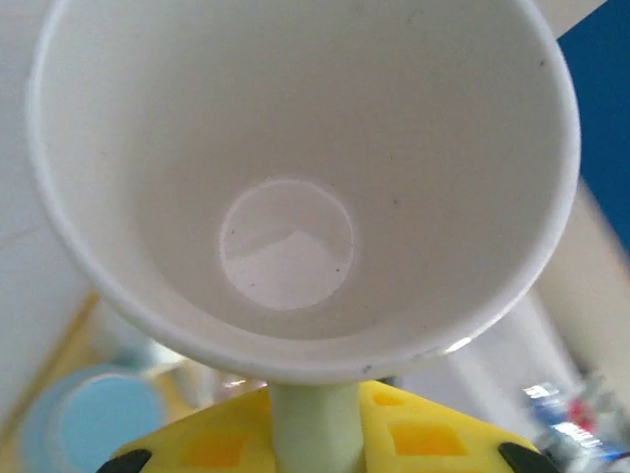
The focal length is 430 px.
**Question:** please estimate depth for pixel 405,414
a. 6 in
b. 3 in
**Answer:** b.

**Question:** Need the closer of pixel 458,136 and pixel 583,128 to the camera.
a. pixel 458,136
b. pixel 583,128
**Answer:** a.

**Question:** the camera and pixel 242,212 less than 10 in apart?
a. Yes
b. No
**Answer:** a.

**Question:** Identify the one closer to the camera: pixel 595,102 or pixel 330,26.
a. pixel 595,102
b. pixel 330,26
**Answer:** b.

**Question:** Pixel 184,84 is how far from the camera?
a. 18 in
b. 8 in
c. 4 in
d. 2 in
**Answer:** c.

